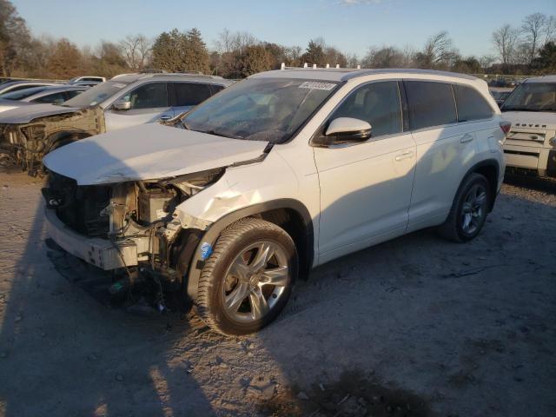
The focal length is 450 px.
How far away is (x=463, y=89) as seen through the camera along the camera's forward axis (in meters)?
5.18

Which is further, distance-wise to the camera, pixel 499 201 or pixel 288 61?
pixel 288 61

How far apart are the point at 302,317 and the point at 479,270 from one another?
2.23m

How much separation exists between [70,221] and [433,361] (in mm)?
2915

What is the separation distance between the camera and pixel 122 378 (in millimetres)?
2961

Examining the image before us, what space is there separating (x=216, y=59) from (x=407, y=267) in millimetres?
39798

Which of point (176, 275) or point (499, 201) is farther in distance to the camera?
point (499, 201)

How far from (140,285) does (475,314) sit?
2.80m

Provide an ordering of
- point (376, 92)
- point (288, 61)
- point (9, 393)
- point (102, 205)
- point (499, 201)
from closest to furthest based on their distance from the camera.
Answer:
point (9, 393)
point (102, 205)
point (376, 92)
point (499, 201)
point (288, 61)

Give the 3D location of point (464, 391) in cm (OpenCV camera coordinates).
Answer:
(120, 118, 293)

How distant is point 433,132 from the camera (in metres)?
4.63

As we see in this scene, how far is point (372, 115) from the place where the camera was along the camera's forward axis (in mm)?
4152

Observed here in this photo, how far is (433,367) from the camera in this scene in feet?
10.4

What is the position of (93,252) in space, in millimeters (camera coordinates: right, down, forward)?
(-1225, 291, 3016)

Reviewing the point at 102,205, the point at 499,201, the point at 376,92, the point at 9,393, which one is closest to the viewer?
the point at 9,393

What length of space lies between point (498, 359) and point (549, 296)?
1389mm

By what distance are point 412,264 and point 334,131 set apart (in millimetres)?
2073

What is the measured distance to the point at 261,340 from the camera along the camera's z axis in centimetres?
345

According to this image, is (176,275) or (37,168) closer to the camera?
(176,275)

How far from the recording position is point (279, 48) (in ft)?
123

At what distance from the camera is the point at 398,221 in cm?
443

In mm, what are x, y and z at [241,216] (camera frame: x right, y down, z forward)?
(-259, 58, 3188)

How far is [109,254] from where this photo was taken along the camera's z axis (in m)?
2.95
